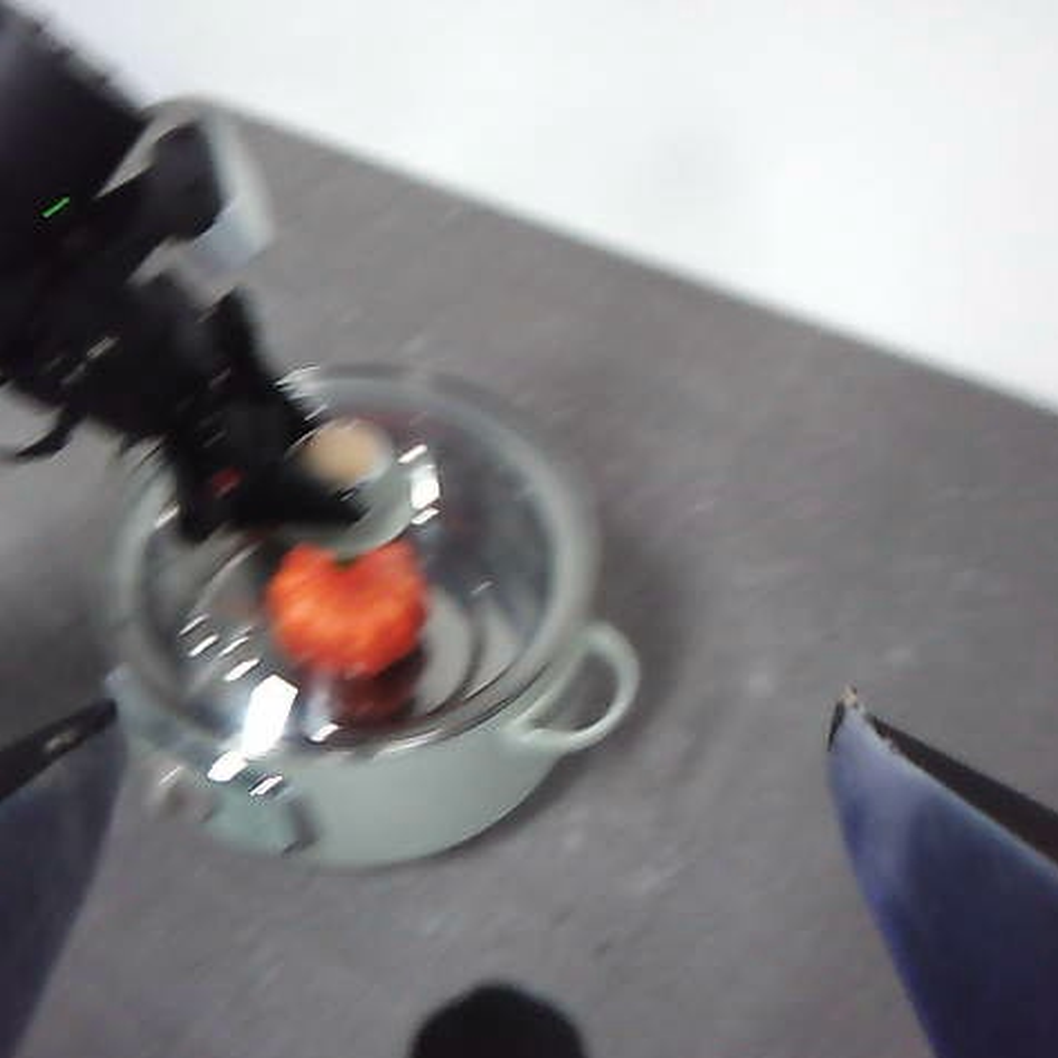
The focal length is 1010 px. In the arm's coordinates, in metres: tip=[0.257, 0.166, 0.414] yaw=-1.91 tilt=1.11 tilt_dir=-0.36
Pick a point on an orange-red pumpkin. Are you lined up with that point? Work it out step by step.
Orange-red pumpkin: at (347, 609)
Spot straight below the gripper: below the picture
Gap right in the picture ≈ -0.051 m
Gap up in the picture ≈ 0.239 m
Picture right, in the arm's axes = (cos(yaw), sin(yaw)) = (cos(-1.91), sin(-1.91)) = (-0.333, -0.943)
Picture up, in the arm's axes = (-sin(yaw), cos(yaw)) = (0.943, -0.333)
Move = gap right × picture right + gap up × picture up = -0.051 × (-0.333, -0.943) + 0.239 × (0.943, -0.333) = (0.242, -0.031) m
Goal = tip + move = (0.257, 0.166) + (0.242, -0.031) = (0.499, 0.135) m
Distance to move = √(0.242² + (-0.031)²) = 0.244 m
Lined up (within 0.02 m)? 0.244 ≥ 0.02, so no
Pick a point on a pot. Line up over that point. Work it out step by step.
Pot: at (397, 817)
Spot straight below the gripper: below the picture
Gap right in the picture ≈ -0.020 m
Gap up in the picture ≈ 0.141 m
Picture right, in the arm's axes = (cos(yaw), sin(yaw)) = (cos(-1.91), sin(-1.91)) = (-0.333, -0.943)
Picture up, in the arm's axes = (-sin(yaw), cos(yaw)) = (0.943, -0.333)
Move = gap right × picture right + gap up × picture up = -0.020 × (-0.333, -0.943) + 0.141 × (0.943, -0.333) = (0.140, -0.028) m
Goal = tip + move = (0.257, 0.166) + (0.140, -0.028) = (0.397, 0.138) m
Distance to move = √(0.140² + (-0.028)²) = 0.143 m
Lined up to begin with (within 0.02 m)? 0.143 ≥ 0.02, so no
